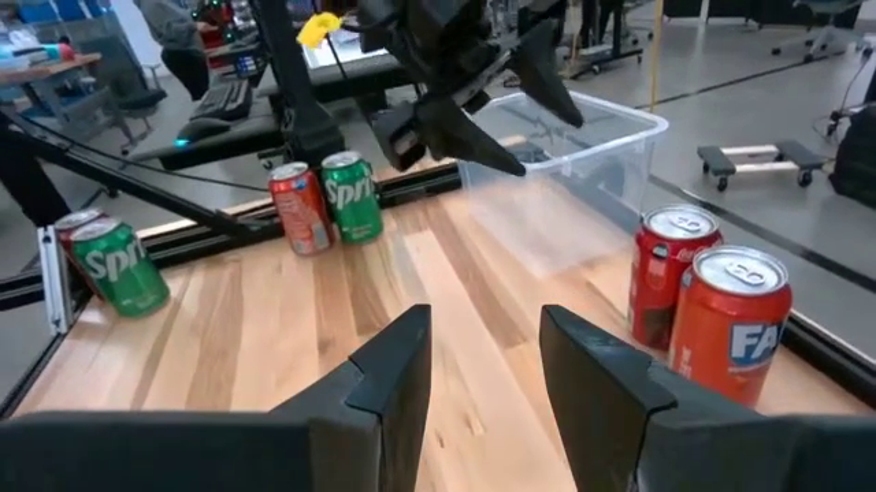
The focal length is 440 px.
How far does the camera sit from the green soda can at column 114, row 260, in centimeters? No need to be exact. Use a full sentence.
Seen from the camera, the green soda can at column 114, row 260 lies at a depth of 53 centimeters.
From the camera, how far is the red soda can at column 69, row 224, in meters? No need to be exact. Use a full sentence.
The red soda can at column 69, row 224 is at a depth of 0.56 meters.
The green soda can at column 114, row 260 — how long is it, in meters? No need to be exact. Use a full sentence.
The true length of the green soda can at column 114, row 260, not its pixel size, is 0.13 meters.
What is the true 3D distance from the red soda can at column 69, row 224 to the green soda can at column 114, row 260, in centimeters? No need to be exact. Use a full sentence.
The vector from the red soda can at column 69, row 224 to the green soda can at column 114, row 260 has a length of 9 centimeters.
